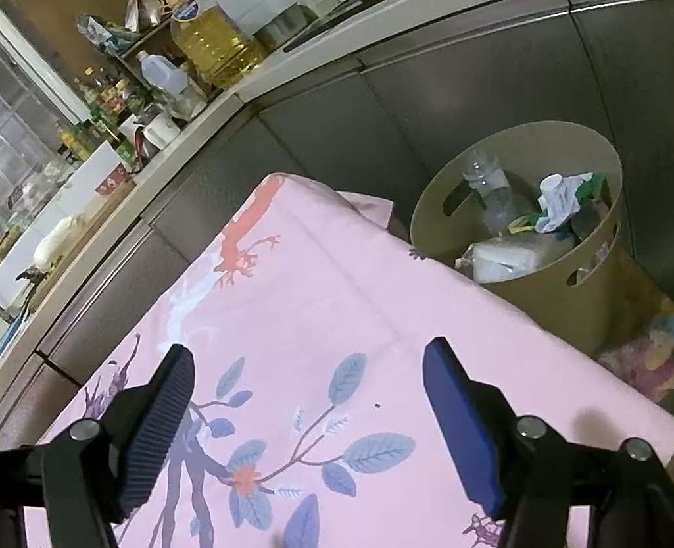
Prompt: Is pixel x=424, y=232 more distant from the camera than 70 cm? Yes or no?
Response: No

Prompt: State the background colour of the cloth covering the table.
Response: Pink

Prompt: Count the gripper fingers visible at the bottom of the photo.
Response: Two

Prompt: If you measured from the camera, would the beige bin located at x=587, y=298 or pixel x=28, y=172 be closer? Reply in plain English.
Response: Going with the beige bin located at x=587, y=298.

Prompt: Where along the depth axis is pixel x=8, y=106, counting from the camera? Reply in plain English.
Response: It's roughly 105.2 cm from the lens.

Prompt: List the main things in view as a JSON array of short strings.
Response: ["patterned tablecloth", "waste bin", "clear plastic bottle", "kitchen cabinets", "countertop", "large bottle of yellow liquid", "assorted bottles", "gripper fingers"]

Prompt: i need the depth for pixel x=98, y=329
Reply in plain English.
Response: Its depth is about 74.9 cm.

